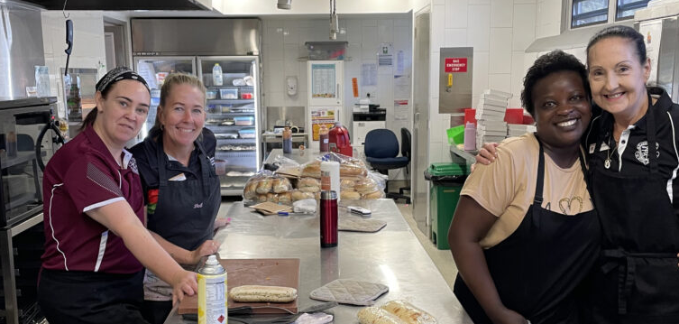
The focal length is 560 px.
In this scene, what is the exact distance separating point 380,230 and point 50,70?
3.28 metres

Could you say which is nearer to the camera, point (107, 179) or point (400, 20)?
point (107, 179)

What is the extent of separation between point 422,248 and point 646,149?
102 cm

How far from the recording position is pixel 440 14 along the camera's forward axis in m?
5.73

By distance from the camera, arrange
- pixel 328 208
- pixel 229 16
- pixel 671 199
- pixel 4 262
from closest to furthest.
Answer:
pixel 671 199 < pixel 328 208 < pixel 4 262 < pixel 229 16

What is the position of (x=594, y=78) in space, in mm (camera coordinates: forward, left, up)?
(1774, -813, 267)

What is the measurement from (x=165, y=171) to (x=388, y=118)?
6.70m

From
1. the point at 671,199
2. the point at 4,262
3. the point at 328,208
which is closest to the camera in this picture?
the point at 671,199

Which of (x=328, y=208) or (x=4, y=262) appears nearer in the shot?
(x=328, y=208)

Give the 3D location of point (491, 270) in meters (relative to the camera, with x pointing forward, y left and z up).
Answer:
(1.93, -0.53, -0.38)

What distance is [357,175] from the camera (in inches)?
139

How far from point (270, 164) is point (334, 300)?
7.86 ft

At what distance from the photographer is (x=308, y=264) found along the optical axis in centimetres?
219

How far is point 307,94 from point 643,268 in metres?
7.19

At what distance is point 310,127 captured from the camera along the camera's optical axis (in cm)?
833

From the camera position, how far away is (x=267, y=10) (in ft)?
24.7

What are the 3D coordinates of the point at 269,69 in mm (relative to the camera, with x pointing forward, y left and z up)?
(8601, 1086, 1434)

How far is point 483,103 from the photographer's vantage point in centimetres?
525

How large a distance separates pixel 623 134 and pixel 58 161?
75.0 inches

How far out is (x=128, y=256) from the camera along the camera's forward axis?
6.72 ft

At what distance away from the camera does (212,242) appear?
2.27 metres

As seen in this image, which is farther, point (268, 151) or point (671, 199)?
point (268, 151)

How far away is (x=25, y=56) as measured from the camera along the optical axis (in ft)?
13.2
